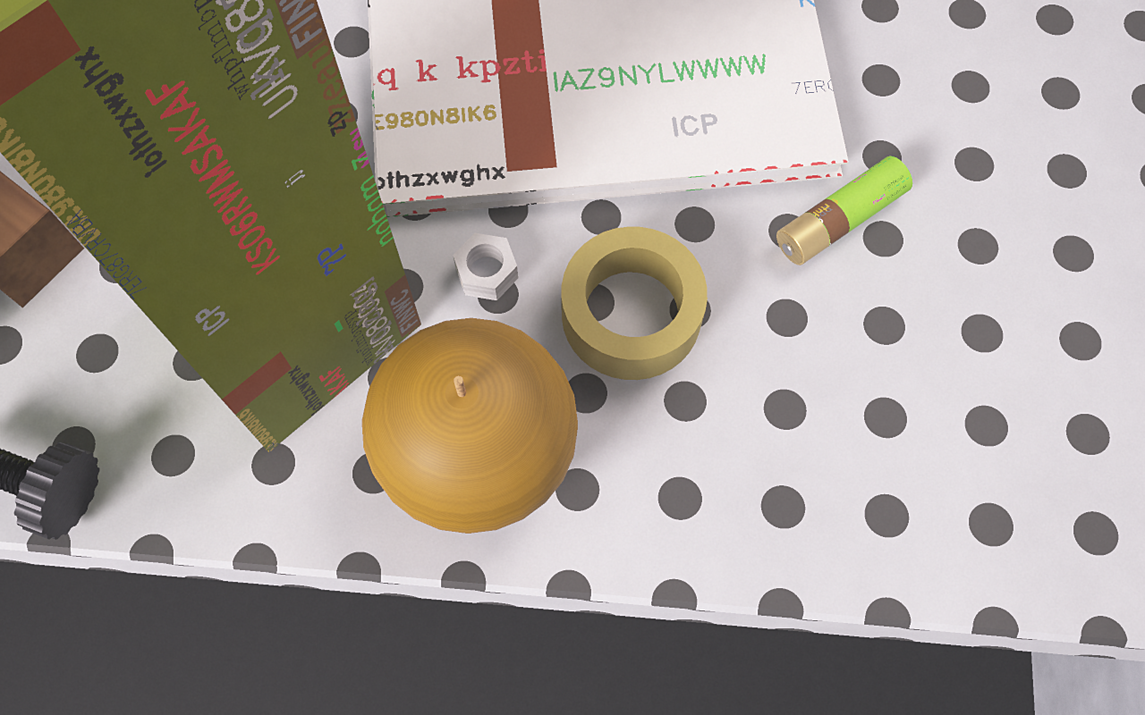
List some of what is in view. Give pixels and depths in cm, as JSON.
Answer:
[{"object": "battery", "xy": [844, 210], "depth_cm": 38.6}]

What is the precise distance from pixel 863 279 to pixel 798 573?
0.348 ft

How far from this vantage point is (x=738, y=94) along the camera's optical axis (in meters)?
0.41

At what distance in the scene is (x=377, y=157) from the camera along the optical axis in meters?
0.40

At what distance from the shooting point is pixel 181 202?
242 mm

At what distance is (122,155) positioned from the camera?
21.8 cm

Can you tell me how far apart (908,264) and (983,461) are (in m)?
0.07

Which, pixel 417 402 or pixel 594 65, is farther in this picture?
pixel 594 65

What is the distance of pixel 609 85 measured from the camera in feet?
1.34

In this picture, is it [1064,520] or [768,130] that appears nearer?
[1064,520]

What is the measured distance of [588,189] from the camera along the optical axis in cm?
40.0

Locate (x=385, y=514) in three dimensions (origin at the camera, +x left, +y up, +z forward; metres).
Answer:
(0.060, -0.050, 0.362)

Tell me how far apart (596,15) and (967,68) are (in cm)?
14.0

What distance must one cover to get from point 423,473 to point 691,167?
15.3 cm

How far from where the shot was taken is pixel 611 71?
41.0 cm

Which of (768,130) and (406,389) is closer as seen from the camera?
(406,389)

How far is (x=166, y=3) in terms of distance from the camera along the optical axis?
0.20m

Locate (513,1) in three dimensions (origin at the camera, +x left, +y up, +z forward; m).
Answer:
(0.022, 0.133, 0.421)
